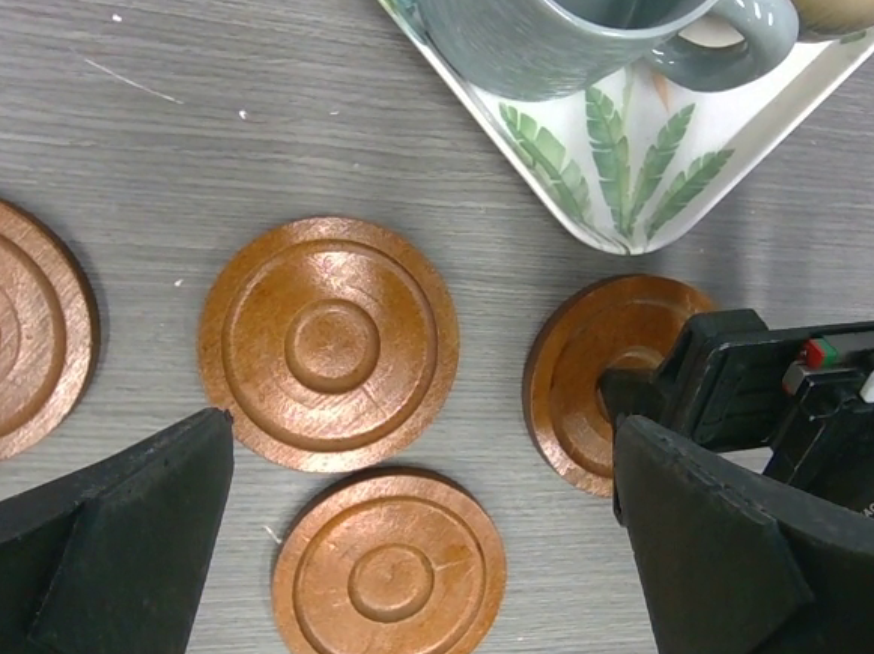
What distance along the pointing axis separates the jaws from the small coaster located at (391, 557) (centimetres)? A rough figure will do. Leave out the unit.
4
